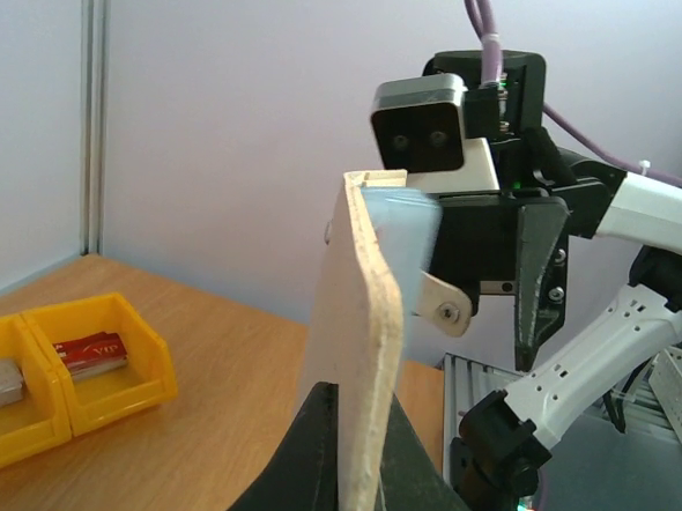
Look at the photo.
1. Which sits in front relative to the camera, point (x=405, y=150) or point (x=617, y=246)? Reply in plain English.
From the camera's viewpoint, the closer of point (x=405, y=150) and point (x=617, y=246) is point (x=405, y=150).
2. i need the depth for point (x=413, y=386)
Reply in plain English.
The camera depth at point (x=413, y=386) is 73.5 cm.
3. Please determine whether point (x=217, y=476) is closer to the camera than point (x=424, y=125). Reply YES or NO.
NO.
4. Let me check the distance from point (x=34, y=110) to point (x=637, y=119). Reply in plain English.
A straight line from point (x=34, y=110) to point (x=637, y=119) would be 90.2 cm long.
5. What's the depth of point (x=637, y=119) in this frame? Reply in plain English.
The range from the camera to point (x=637, y=119) is 62.7 cm.
6. what is distance between point (x=405, y=150) and point (x=617, y=246)
Reply in plain English.
Straight-line distance, point (x=405, y=150) to point (x=617, y=246): 62.8 cm.
7. Guess how far point (x=34, y=110) is from the lens. Reply in plain English.
Looking through the camera, point (x=34, y=110) is about 69.9 cm away.
